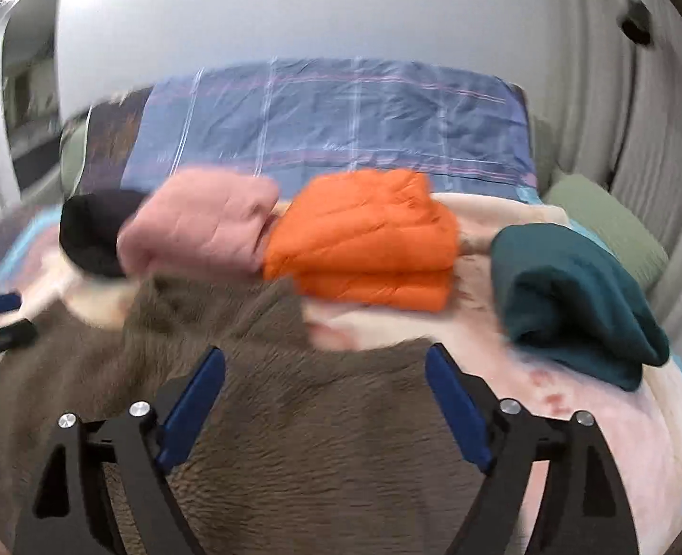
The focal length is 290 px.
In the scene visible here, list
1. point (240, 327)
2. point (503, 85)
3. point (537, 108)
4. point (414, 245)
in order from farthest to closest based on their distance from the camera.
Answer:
point (537, 108) → point (503, 85) → point (414, 245) → point (240, 327)

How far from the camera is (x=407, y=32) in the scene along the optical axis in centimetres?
82.6

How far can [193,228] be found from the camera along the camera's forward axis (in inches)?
12.43

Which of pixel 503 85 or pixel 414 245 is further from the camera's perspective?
pixel 503 85

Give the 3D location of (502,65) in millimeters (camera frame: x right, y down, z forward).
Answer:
(708, -892, 860)

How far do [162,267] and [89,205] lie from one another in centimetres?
18.4

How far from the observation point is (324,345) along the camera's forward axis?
0.284 metres

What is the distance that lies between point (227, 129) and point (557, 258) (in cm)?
101.1

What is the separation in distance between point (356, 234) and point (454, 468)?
246 millimetres

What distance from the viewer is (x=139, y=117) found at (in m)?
0.864

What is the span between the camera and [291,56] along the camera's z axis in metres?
0.888

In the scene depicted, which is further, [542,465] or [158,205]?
[158,205]

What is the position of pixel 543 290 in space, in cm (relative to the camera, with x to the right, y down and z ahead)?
(20.0, 1.3, 23.9)

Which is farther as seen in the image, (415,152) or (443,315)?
(415,152)

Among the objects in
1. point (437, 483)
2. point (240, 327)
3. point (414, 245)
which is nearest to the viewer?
point (437, 483)

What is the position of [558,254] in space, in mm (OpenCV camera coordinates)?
(220, -22, 235)

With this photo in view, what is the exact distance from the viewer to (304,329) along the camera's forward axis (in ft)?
0.870

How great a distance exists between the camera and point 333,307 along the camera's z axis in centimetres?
32.4

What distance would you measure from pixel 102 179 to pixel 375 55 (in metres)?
1.239

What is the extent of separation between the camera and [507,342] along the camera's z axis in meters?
0.273

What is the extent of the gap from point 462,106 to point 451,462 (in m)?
1.040

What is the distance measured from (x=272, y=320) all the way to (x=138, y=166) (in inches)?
39.45

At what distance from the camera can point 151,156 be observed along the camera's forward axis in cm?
84.8
